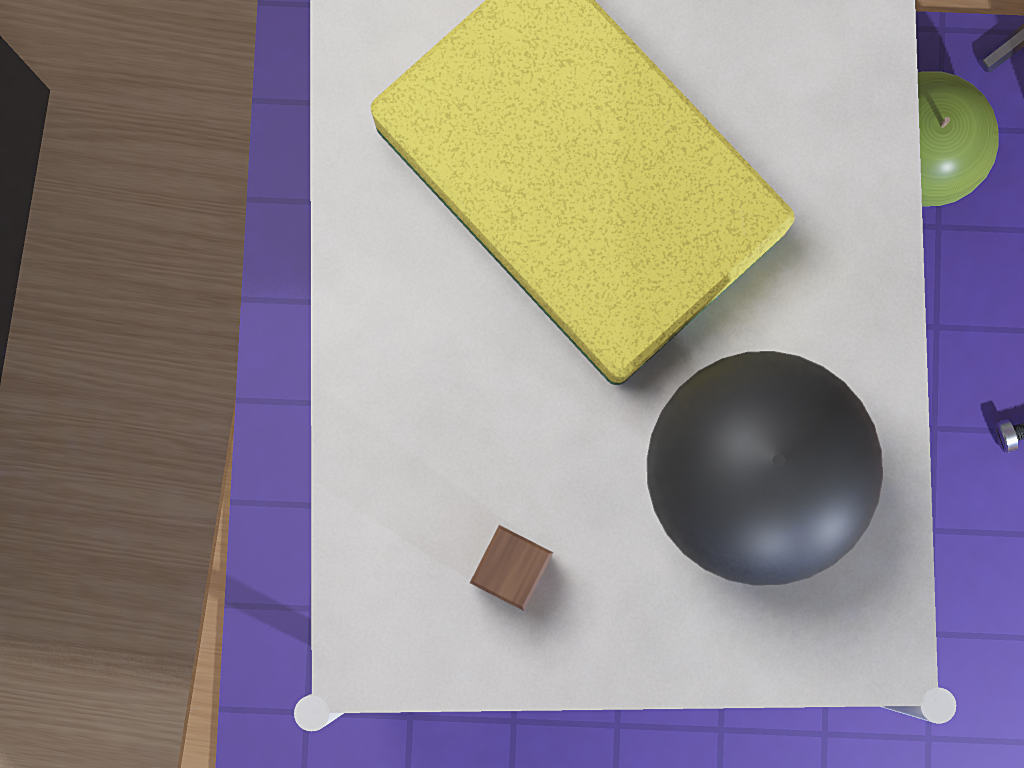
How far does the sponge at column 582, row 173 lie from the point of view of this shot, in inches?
23.6 inches
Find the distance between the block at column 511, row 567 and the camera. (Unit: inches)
23.2 inches
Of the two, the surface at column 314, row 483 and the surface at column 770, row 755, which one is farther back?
the surface at column 770, row 755
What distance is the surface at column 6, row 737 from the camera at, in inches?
65.5 inches
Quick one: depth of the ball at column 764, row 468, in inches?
21.7 inches
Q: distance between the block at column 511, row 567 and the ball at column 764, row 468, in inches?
3.3 inches
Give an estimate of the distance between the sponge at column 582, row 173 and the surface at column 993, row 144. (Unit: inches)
15.8 inches
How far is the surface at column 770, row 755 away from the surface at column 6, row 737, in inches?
34.9 inches
